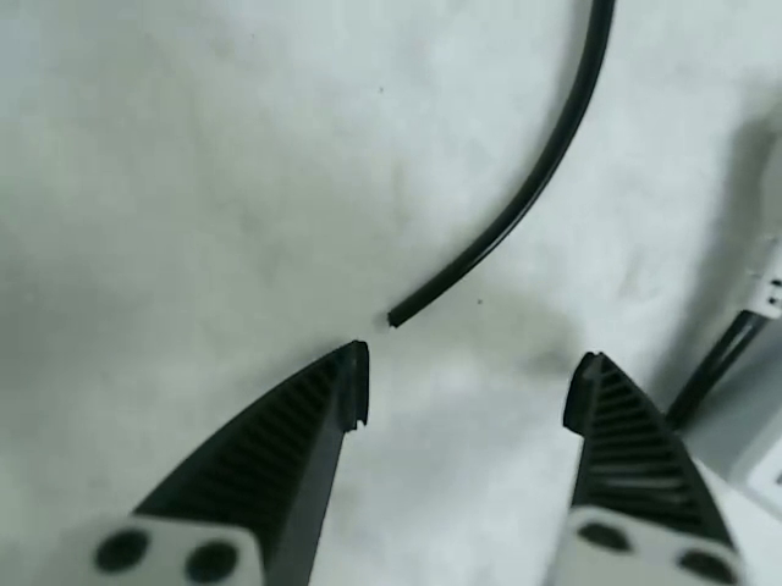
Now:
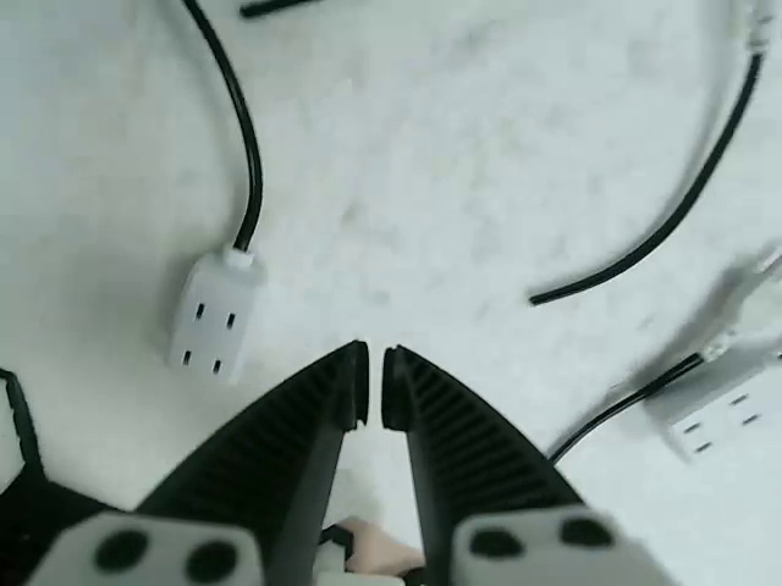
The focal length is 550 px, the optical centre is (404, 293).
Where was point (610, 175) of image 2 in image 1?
[433, 29]
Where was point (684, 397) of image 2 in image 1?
[756, 400]
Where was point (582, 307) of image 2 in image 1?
[491, 294]
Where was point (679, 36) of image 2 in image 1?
out of view
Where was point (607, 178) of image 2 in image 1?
[431, 38]
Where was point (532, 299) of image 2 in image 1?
[390, 317]
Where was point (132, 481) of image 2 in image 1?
out of view
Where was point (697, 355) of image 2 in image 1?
[747, 314]
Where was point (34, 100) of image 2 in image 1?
out of view
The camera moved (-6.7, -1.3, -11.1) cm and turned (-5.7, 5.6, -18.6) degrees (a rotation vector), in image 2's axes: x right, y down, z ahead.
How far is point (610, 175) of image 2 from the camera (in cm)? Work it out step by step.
Same point in image 1: (433, 29)
Lens distortion: small
With the camera's turn undone = (433, 29) rotated by (5.7, -5.6, 18.6) degrees = (476, -23)
Shift in y = -23 - 175 = -198 px
Pixels from centre = -23 - 293 = -316 px
Depth = (focal length × move down - pixels from centre × move ahead) / shift = (550 × (-1.3) - (-316) × (-11.1)) / (-198) = (-715 - 3507.6) / (-198) = -4222.6 / (-198) = 21.3 cm
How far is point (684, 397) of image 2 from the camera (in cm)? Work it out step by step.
Same point in image 1: (756, 400)
Lens distortion: small
With the camera's turn undone = (756, 400) rotated by (5.7, -5.6, 18.6) degrees = (639, 431)
Shift in x = 639 - 684 = -45 px
Pixels from centre = 639 - 404 = 235 px
Depth = (focal length × move right - pixels from centre × move ahead) / shift = (550 × (-6.7) - 235 × (-11.1)) / (-45) = (-3685 - (-2608.5)) / (-45) = -1076.5 / (-45) = 23.9 cm
